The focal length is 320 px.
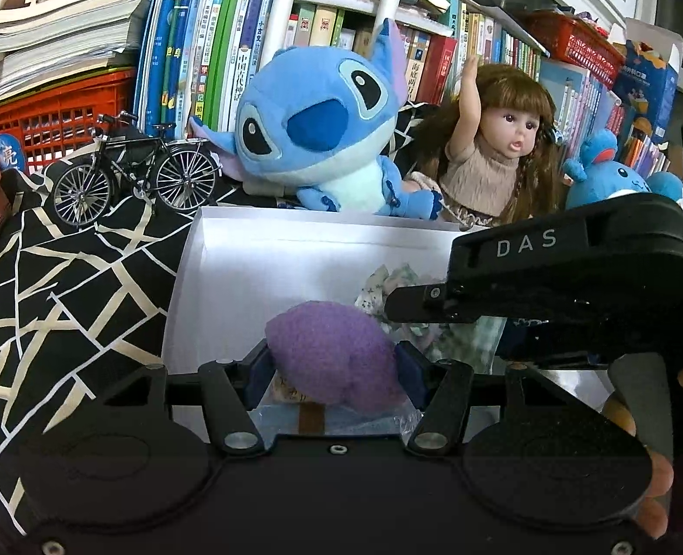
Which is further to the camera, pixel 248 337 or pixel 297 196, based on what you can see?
pixel 297 196

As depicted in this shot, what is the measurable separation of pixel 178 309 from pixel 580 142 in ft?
2.196

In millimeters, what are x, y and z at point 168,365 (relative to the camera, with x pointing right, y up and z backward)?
(-79, -41, -129)

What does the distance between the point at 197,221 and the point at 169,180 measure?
87 mm

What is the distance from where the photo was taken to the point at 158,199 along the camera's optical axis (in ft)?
0.904

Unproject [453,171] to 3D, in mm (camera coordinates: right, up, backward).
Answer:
(129, 121, -342)

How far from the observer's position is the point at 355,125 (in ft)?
0.754

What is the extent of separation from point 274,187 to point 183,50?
7.00 inches

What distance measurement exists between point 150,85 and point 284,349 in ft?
0.991

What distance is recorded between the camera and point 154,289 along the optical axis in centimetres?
20.5

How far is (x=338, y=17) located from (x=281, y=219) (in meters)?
0.251

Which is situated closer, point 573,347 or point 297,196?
point 573,347

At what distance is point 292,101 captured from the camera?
209 millimetres

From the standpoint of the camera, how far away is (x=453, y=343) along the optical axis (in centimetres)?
15.0

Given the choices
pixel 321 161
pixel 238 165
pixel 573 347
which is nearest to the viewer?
pixel 573 347

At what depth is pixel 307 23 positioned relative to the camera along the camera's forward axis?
0.275 meters

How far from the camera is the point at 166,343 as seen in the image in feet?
0.447

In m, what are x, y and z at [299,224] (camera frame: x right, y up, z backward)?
(-0.035, 0.044, -0.267)

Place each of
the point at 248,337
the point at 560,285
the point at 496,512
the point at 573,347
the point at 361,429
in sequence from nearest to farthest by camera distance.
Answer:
the point at 496,512 < the point at 560,285 < the point at 573,347 < the point at 361,429 < the point at 248,337

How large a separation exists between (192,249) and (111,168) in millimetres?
148

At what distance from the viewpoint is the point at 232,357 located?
0.577ft

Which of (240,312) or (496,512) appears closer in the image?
(496,512)

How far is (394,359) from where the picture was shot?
13.4 cm
